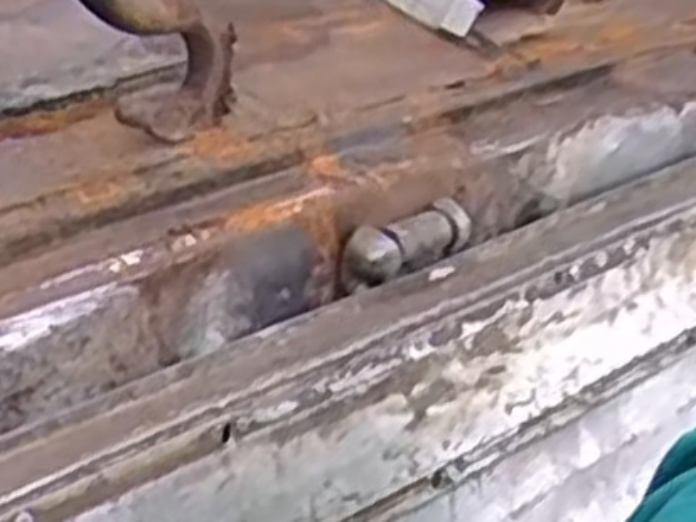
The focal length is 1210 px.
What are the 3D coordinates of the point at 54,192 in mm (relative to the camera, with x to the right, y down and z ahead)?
(-144, -34, 586)

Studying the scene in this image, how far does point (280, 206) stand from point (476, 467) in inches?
7.22

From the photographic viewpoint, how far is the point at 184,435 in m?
0.530

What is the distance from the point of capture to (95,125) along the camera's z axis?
652 millimetres

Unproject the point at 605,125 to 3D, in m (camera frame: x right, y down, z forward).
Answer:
(0.168, -0.089, 0.828)

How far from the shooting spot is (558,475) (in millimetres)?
744

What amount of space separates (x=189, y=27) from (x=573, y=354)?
301 millimetres

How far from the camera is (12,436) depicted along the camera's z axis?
1.684ft

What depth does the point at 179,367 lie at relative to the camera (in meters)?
0.576

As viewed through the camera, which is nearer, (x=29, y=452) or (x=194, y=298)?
(x=29, y=452)

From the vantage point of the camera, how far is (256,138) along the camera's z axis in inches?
26.61

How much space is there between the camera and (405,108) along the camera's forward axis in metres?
0.755

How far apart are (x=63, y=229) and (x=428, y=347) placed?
0.662 ft

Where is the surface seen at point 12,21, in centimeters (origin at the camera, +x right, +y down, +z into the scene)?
(-22.4, -16.2, 79.3)

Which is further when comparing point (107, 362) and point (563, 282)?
point (563, 282)

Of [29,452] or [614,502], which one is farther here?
[614,502]

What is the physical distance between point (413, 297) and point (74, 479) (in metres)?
0.235

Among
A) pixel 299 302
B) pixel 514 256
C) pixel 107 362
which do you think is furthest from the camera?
pixel 514 256

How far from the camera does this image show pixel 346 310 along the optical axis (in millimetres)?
641

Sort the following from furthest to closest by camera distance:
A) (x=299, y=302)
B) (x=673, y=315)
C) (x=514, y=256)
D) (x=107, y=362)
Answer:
(x=673, y=315), (x=514, y=256), (x=299, y=302), (x=107, y=362)

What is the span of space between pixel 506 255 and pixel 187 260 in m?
0.223

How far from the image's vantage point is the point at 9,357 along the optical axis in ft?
1.711

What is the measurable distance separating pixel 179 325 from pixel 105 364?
4.6 centimetres
